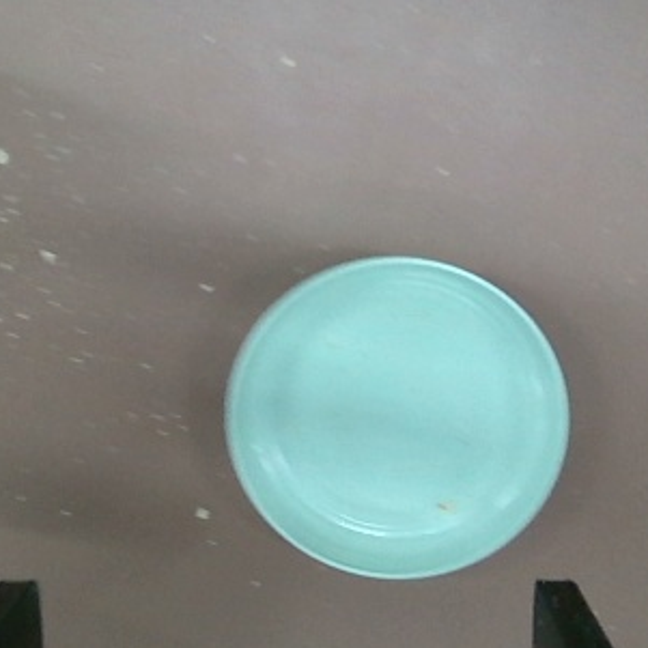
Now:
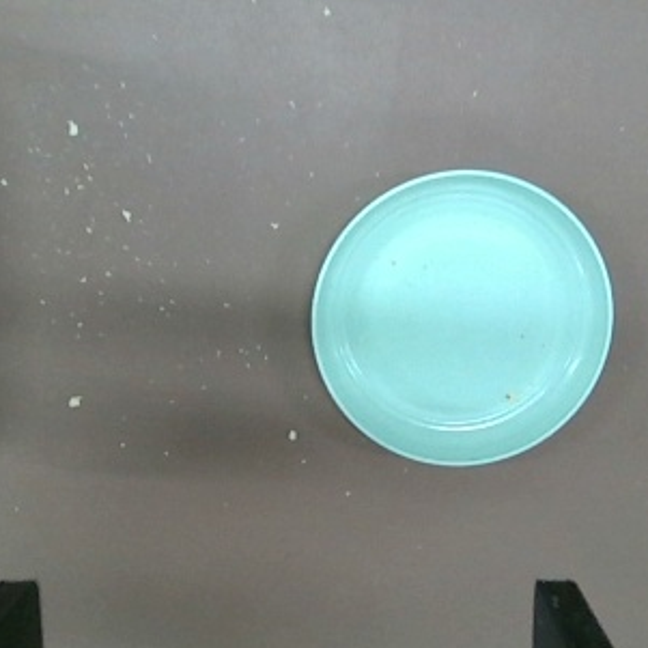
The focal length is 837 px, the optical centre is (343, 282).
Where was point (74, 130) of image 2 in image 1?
[1, 157]
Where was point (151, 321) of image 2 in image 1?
[63, 372]
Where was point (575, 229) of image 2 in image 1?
[535, 337]
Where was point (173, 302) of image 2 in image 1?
[88, 355]
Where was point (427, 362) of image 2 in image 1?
[356, 457]
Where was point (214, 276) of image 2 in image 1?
[135, 333]
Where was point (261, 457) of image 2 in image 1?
[166, 532]
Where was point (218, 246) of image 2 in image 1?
[143, 301]
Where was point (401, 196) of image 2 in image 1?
[345, 276]
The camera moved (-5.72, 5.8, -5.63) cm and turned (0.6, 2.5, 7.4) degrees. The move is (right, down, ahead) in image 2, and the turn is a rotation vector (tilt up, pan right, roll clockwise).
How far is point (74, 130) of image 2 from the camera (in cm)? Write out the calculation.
Match in image 1: (1, 157)
Lens distortion: small
Without the rotation = (1, 157) rotated by (-0.6, -2.5, -7.4) degrees = (-55, 212)
Disparity in x = -55 - 74 = -129 px
Pixels from centre = -55 - 343 = -398 px
Depth = (focal length * move right - pixels from centre * move ahead) / disparity = (837 * (-5.72) - (-398) * (-5.63)) / (-129) = (-4787.64 - 2240.74) / (-129) = -7028.38 / (-129) = 54.5 cm
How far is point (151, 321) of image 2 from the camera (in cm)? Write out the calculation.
Match in image 1: (63, 372)
Lens distortion: small
Without the rotation = (63, 372) rotated by (-0.6, -2.5, -7.4) degrees = (36, 421)
Disparity in x = 36 - 151 = -115 px
Pixels from centre = 36 - 343 = -307 px
Depth = (focal length * move right - pixels from centre * move ahead) / disparity = (837 * (-5.72) - (-307) * (-5.63)) / (-115) = (-4787.64 - 1728.41) / (-115) = -6516.05 / (-115) = 56.7 cm
